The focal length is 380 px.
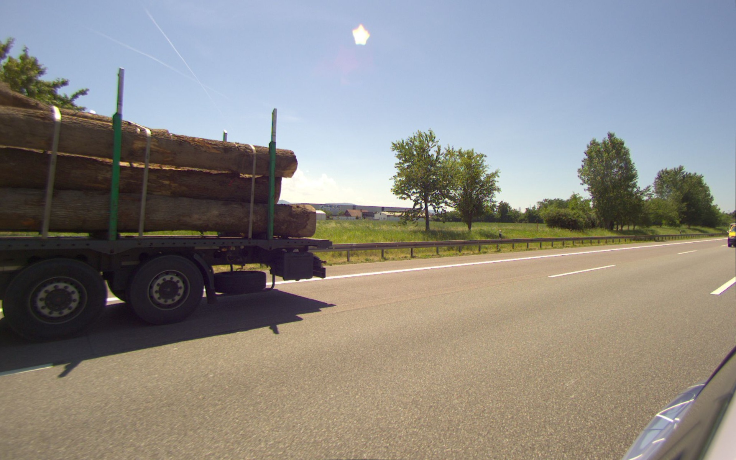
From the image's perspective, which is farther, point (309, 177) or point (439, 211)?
point (439, 211)

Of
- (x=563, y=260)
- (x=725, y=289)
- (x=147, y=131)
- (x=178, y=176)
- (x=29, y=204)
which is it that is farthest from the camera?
(x=563, y=260)

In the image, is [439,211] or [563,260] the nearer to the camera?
[563,260]

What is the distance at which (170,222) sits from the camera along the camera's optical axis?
19.4 feet

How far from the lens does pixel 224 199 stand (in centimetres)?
648

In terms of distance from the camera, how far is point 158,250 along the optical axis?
614cm

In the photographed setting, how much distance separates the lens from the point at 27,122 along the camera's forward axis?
469cm

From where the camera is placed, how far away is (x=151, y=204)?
5654 millimetres

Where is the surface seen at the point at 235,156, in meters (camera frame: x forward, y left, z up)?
(6.48, 2.17, 1.12)

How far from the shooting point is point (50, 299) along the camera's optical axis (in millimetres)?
4833

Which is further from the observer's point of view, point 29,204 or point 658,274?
point 658,274

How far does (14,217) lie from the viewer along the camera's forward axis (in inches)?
184

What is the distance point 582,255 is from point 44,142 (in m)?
21.6

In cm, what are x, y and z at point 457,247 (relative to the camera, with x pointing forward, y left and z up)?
(2250, -556, -122)

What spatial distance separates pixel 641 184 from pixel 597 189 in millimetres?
11008

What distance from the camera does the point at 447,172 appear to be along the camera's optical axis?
27627 millimetres

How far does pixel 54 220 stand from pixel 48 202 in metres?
0.25

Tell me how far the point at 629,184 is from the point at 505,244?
3627 cm

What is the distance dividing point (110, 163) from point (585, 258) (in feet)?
60.8

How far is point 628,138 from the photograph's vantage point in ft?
165

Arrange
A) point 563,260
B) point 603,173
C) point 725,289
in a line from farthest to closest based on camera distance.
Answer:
point 603,173 → point 563,260 → point 725,289

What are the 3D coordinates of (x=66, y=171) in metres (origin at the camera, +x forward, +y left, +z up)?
(5.18, 4.04, 0.71)

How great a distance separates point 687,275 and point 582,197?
40374mm
